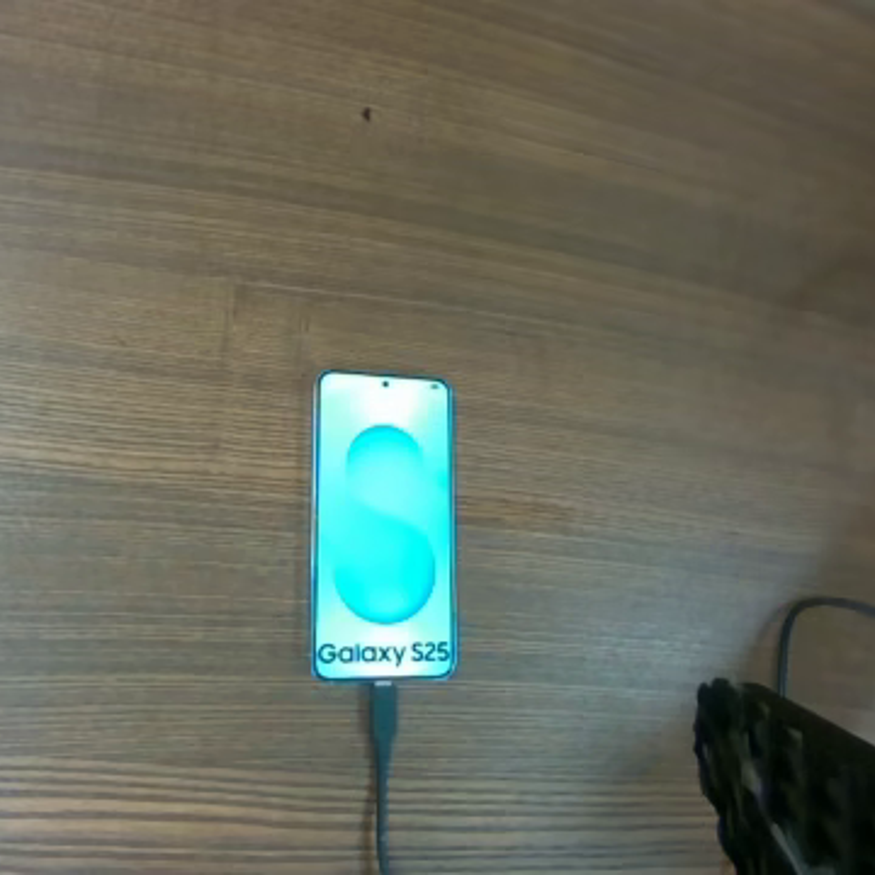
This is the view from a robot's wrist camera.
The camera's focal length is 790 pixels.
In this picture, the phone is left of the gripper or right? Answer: right
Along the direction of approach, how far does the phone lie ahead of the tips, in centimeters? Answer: roughly 25.3 centimetres
